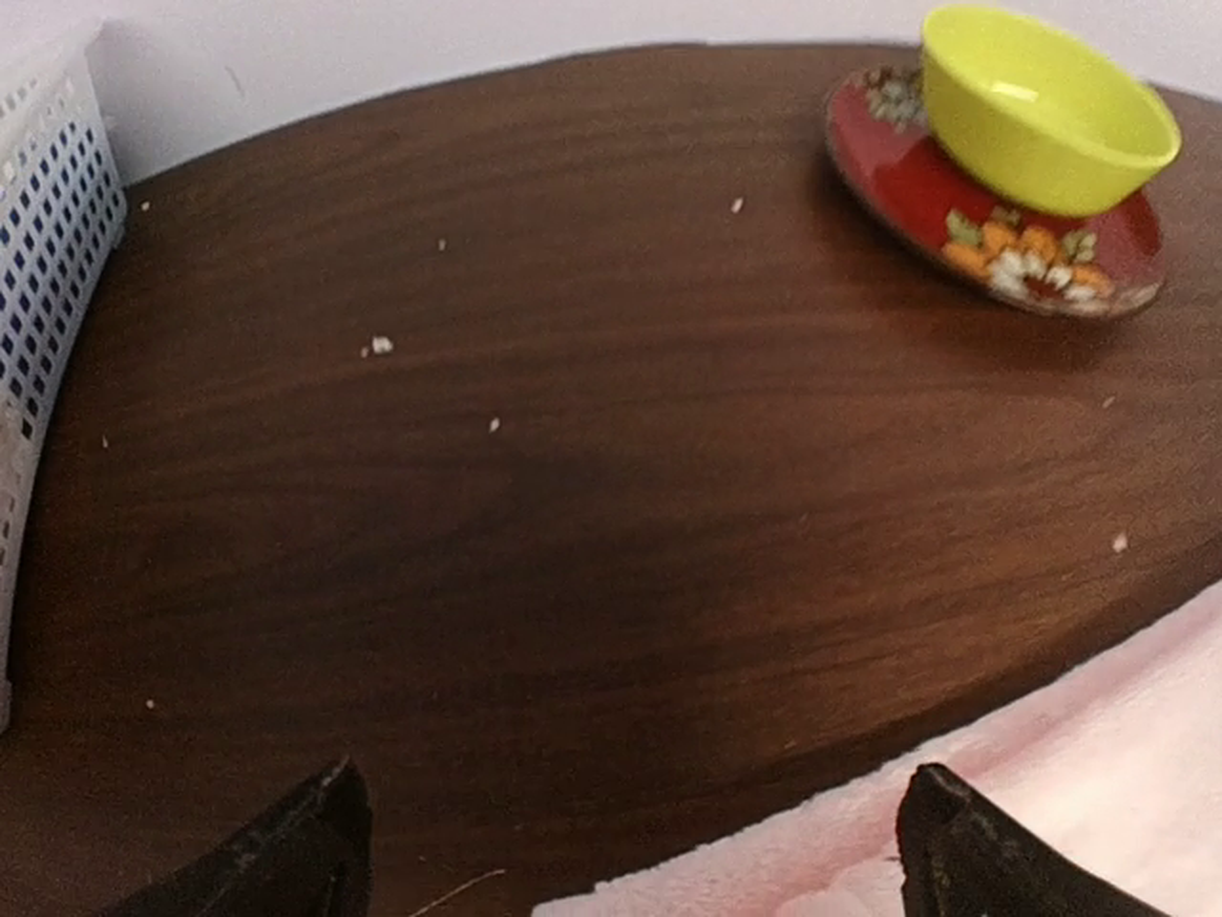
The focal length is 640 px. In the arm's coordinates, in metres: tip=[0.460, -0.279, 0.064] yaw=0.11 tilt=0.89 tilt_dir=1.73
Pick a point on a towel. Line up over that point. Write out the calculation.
Towel: pixel (1104, 759)
Going straight down, the gripper lands at: (646, 798)
Offset right in the picture ~ 0.122 m
Offset up in the picture ~ -0.003 m
Picture right, in the arm's axes = (cos(yaw), sin(yaw)) = (cos(0.11), sin(0.11)) = (0.994, 0.110)
Picture up, in the arm's axes = (-sin(yaw), cos(yaw)) = (-0.110, 0.994)
Move = offset right * picture right + offset up * picture up = 0.122 * (0.994, 0.110) + (-0.003) * (-0.110, 0.994) = (0.122, 0.010) m
Goal = tip + move = (0.460, -0.279) + (0.122, 0.010) = (0.582, -0.269) m
Distance to move = sqrt(0.122**2 + 0.010**2) = 0.122 m
Lined up before the move (within 0.02 m)? 0.122 >= 0.02, so no
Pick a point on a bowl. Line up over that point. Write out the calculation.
Bowl: pixel (1028, 125)
Going straight down, the gripper lands at: (646, 798)
Offset right in the picture ~ 0.130 m
Offset up in the picture ~ 0.182 m
Picture right, in the arm's axes = (cos(yaw), sin(yaw)) = (cos(0.11), sin(0.11)) = (0.994, 0.110)
Picture up, in the arm's axes = (-sin(yaw), cos(yaw)) = (-0.110, 0.994)
Move = offset right * picture right + offset up * picture up = 0.130 * (0.994, 0.110) + 0.182 * (-0.110, 0.994) = (0.109, 0.195) m
Goal = tip + move = (0.460, -0.279) + (0.109, 0.195) = (0.569, -0.084) m
Distance to move = sqrt(0.109**2 + 0.195**2) = 0.223 m
Lined up before the move (within 0.02 m)? 0.223 >= 0.02, so no
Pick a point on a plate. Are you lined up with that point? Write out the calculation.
Plate: pixel (1051, 266)
Going straight down, the gripper lands at: (646, 798)
Offset right in the picture ~ 0.155 m
Offset up in the picture ~ 0.167 m
Picture right, in the arm's axes = (cos(yaw), sin(yaw)) = (cos(0.11), sin(0.11)) = (0.994, 0.110)
Picture up, in the arm's axes = (-sin(yaw), cos(yaw)) = (-0.110, 0.994)
Move = offset right * picture right + offset up * picture up = 0.155 * (0.994, 0.110) + 0.167 * (-0.110, 0.994) = (0.136, 0.183) m
Goal = tip + move = (0.460, -0.279) + (0.136, 0.183) = (0.596, -0.096) m
Distance to move = sqrt(0.136**2 + 0.183**2) = 0.228 m
Lined up (within 0.02 m)? 0.228 >= 0.02, so no
